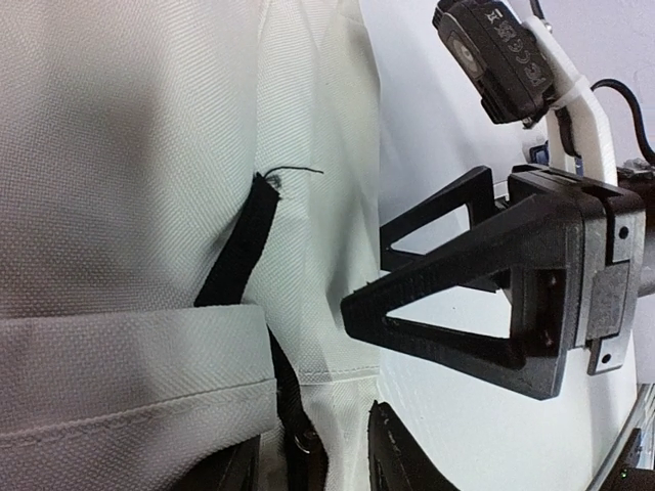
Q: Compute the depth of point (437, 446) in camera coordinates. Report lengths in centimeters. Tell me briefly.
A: Looks like 18.6 cm.
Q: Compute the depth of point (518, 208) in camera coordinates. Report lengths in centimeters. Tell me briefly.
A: Looks like 9.5 cm.
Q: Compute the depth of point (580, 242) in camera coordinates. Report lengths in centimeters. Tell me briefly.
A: Looks like 7.9 cm.
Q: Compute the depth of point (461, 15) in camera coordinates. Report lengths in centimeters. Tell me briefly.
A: Looks like 10.5 cm.
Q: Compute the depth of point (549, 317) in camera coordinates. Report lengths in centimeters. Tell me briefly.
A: Looks like 9.3 cm.
